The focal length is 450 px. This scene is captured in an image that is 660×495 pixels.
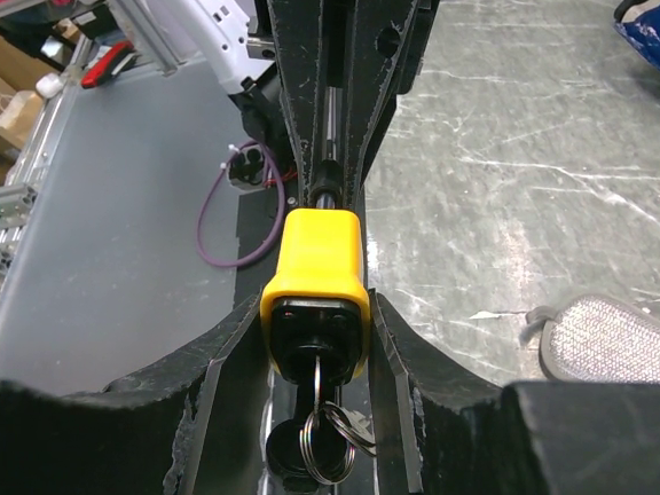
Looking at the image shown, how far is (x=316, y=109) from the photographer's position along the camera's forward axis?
0.507ft

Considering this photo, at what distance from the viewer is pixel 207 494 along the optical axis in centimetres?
7.7

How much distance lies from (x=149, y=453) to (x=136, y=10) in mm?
818

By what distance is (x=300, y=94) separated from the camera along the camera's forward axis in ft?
0.504

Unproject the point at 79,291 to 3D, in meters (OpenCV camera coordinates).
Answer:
(-0.339, 0.060, 0.609)

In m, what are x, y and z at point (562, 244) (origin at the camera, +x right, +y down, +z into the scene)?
(0.234, -0.003, 0.449)

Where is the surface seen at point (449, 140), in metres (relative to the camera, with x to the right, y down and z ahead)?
(0.147, -0.132, 0.551)

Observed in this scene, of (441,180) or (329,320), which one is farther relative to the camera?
(441,180)

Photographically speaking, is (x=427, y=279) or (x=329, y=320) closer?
(x=329, y=320)

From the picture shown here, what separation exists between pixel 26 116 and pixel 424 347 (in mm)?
2481

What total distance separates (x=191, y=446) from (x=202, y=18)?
45.0 cm

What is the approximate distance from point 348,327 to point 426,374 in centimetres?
3.6

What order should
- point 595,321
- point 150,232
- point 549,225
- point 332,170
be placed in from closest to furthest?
point 332,170 < point 595,321 < point 549,225 < point 150,232

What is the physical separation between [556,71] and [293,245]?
22.11 inches

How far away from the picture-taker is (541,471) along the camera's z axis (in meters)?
0.030

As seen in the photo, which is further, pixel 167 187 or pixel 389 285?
pixel 167 187

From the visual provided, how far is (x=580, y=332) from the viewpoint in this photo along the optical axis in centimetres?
39.2

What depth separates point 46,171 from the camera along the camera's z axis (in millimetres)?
766

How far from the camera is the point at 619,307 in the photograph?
39.4cm

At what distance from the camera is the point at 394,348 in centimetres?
9.5

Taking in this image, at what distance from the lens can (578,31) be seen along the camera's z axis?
57.3cm

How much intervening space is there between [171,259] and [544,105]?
0.502 metres

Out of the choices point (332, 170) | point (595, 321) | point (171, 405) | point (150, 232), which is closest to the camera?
point (171, 405)
